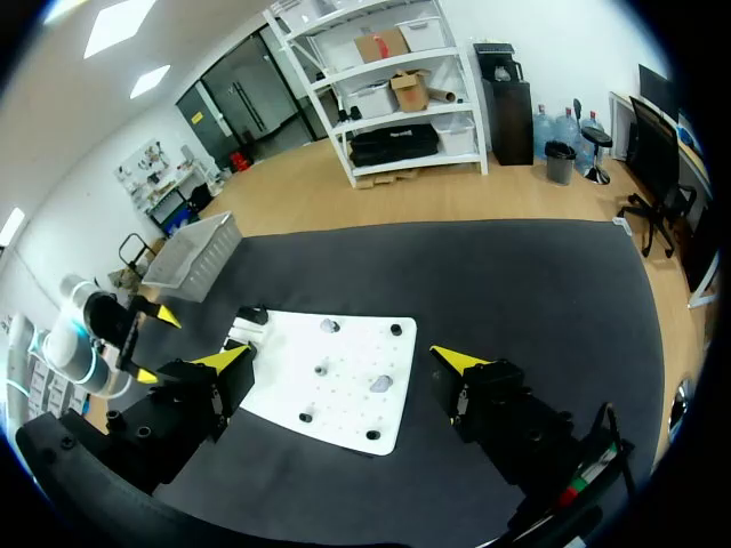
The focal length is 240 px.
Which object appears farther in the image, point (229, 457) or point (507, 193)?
point (507, 193)

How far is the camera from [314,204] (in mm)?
2132

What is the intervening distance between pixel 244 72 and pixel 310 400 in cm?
448.5

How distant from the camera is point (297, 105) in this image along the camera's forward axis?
3203mm

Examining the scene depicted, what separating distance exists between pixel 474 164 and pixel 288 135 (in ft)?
10.66

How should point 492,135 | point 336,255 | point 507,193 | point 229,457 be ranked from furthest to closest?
point 492,135
point 507,193
point 336,255
point 229,457

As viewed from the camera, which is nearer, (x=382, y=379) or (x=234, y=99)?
(x=382, y=379)

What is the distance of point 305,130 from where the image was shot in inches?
140.29

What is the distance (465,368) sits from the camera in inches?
2.92

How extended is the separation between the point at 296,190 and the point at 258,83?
93.04 inches

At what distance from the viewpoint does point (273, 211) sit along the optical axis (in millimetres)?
2377

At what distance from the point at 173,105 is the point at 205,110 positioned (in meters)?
0.91

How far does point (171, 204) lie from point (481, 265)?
466.3cm

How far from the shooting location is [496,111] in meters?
1.27

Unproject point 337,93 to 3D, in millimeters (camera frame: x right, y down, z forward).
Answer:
(-109, -1574, 1783)

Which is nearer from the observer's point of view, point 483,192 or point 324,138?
point 483,192

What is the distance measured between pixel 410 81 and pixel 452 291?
1517 millimetres

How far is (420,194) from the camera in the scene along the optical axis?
1.68 metres

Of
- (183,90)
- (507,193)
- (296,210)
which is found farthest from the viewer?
(183,90)

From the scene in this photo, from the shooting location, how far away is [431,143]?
164.3 cm

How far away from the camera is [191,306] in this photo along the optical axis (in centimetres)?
48.8

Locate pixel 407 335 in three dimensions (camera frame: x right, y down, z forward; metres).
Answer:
(0.066, 0.079, 0.264)

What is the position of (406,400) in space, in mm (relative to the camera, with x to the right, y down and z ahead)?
(59, 139, 219)
